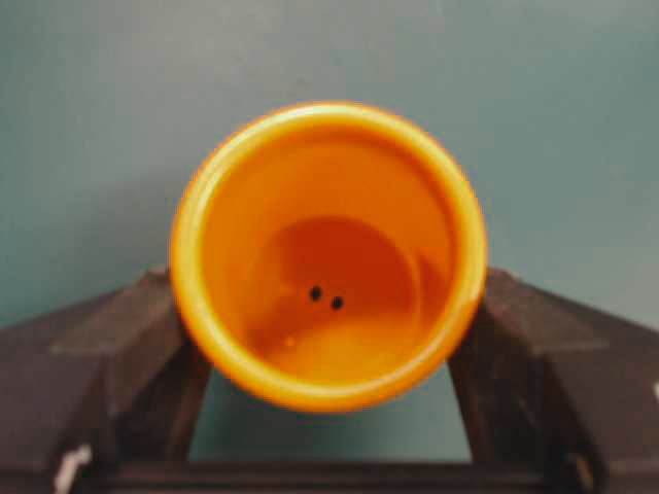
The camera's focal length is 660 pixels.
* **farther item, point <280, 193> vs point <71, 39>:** point <71, 39>
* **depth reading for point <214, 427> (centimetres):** 17.6
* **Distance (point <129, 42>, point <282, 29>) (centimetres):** 4.6
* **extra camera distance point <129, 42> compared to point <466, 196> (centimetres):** 6.7
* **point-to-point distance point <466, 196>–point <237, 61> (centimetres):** 9.8
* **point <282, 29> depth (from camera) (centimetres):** 19.8
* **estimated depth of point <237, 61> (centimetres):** 19.5
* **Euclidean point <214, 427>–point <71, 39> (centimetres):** 11.9
